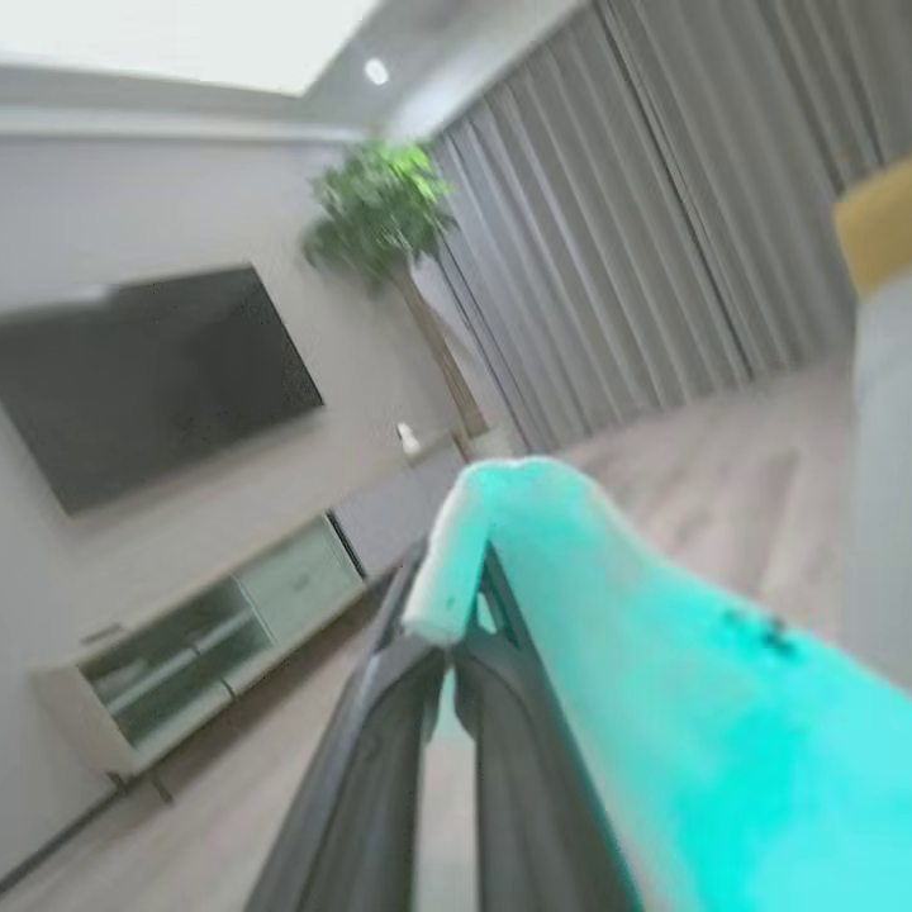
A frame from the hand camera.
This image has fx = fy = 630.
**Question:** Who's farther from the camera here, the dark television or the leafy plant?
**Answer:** I think the leafy plant.

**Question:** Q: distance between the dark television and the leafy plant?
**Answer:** Close to 147 centimetres.

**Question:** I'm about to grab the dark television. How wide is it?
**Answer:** Roughly 70 centimetres.

